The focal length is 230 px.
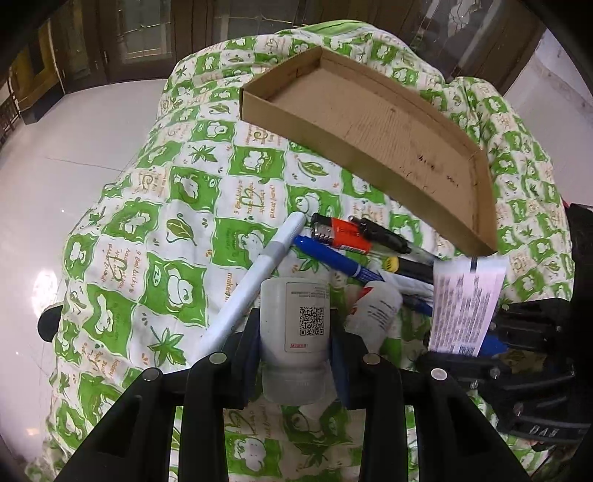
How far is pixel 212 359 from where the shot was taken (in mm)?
75

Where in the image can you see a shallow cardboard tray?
(370, 111)

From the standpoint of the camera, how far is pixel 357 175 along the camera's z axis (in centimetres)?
19.8

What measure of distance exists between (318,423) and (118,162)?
1.038 meters

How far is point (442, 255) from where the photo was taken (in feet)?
0.648

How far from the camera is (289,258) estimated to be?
153mm

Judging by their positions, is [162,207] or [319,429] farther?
[162,207]

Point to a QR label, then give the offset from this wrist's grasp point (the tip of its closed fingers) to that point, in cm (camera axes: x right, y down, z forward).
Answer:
(297,307), offset (0.2, -1.2, -3.4)

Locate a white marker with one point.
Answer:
(255, 281)

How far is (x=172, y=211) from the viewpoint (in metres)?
0.137

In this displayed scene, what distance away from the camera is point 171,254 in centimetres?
12.7

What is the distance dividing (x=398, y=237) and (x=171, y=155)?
0.673ft

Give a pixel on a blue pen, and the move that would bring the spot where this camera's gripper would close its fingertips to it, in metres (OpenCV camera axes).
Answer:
(333, 259), offset (0.028, -0.032, 0.022)

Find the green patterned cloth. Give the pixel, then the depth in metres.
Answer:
[155,230], 0.131 metres

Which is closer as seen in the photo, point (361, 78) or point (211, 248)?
point (211, 248)

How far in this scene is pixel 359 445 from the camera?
11.0 cm

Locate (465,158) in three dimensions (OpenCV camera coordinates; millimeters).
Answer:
(286, -160, 272)

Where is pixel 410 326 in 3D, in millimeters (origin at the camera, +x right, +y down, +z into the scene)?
(94, 57, 159)

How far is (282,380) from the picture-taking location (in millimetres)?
92

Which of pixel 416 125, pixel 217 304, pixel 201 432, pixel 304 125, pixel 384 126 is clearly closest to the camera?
pixel 201 432

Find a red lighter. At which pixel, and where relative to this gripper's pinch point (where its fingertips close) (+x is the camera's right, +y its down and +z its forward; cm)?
(345,235), offset (3.8, -4.9, 3.3)

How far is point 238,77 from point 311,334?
1.037 ft

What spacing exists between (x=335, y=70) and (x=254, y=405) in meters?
0.410
